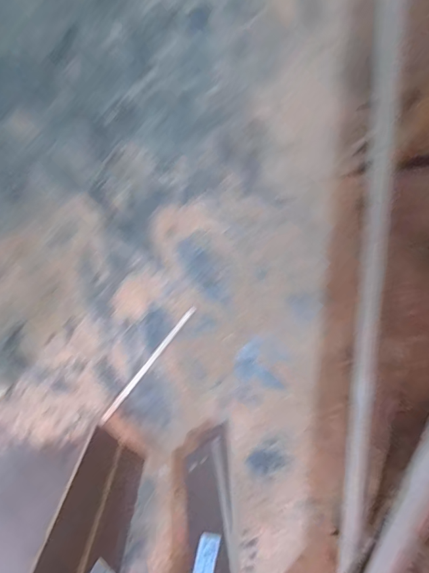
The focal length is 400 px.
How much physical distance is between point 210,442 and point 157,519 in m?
0.380

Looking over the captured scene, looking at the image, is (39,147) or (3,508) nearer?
(3,508)

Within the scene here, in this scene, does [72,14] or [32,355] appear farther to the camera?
[72,14]

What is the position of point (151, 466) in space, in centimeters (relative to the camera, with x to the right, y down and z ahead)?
(-15.6, 44.2, 99.2)

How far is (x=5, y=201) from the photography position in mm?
1120

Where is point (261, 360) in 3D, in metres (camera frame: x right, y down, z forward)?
(0.121, 0.191, 1.039)

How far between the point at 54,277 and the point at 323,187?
760 millimetres

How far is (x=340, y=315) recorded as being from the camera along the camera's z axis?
40.22 inches

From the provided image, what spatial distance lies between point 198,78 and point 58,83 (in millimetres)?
422

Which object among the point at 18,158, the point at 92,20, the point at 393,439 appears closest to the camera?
the point at 393,439

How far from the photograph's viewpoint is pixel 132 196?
111.2cm

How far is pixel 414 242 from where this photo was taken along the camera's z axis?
1.142m

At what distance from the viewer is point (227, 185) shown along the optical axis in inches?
44.12

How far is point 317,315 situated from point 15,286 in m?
0.795

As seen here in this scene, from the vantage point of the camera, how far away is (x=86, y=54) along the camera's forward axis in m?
1.243

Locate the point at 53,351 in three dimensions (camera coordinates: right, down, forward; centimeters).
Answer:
(-41.5, 16.6, 103.5)

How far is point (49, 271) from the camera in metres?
1.074

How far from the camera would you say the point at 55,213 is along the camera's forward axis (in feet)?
3.639

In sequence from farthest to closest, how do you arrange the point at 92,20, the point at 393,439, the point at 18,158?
1. the point at 92,20
2. the point at 18,158
3. the point at 393,439

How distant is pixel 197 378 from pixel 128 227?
0.442 meters

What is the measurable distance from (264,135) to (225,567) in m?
1.036

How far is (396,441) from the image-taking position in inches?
37.83

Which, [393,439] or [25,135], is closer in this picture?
[393,439]
